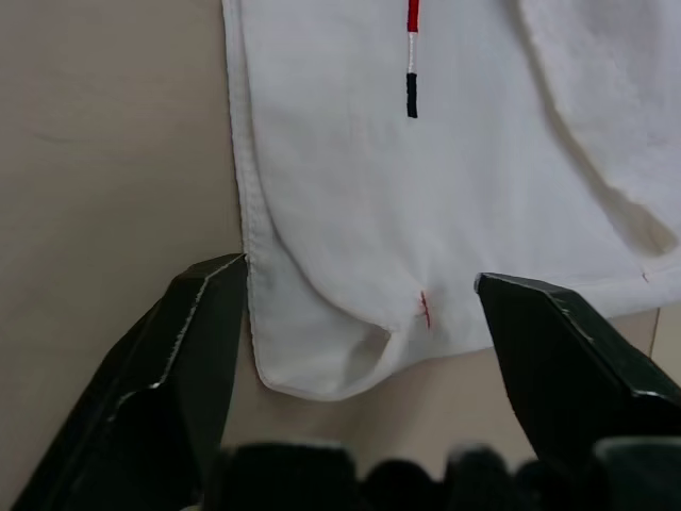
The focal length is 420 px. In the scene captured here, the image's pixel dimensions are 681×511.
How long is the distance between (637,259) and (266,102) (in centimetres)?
16.1

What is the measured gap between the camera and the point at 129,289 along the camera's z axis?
0.294 ft

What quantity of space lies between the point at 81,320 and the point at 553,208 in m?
0.148

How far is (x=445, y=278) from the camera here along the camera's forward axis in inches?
4.81

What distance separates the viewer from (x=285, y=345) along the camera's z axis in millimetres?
104

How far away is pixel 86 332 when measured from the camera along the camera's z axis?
86mm

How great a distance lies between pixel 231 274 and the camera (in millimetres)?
86

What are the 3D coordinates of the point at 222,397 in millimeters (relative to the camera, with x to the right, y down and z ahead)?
(-20, 26, 75)

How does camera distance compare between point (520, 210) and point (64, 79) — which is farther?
point (520, 210)

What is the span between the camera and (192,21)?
0.293 ft

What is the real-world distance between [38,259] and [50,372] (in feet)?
0.076

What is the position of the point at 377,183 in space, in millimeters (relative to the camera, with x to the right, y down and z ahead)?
(12, -19, 112)

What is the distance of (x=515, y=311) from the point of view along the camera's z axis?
0.277 ft

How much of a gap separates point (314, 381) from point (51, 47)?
0.091m

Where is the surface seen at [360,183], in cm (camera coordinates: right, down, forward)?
(0.7, -1.8, 11.0)

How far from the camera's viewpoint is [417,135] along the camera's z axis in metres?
0.120

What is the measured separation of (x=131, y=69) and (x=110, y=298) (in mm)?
48

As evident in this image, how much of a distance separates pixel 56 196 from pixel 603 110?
175mm

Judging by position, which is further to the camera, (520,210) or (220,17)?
(520,210)

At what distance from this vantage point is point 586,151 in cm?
15.4
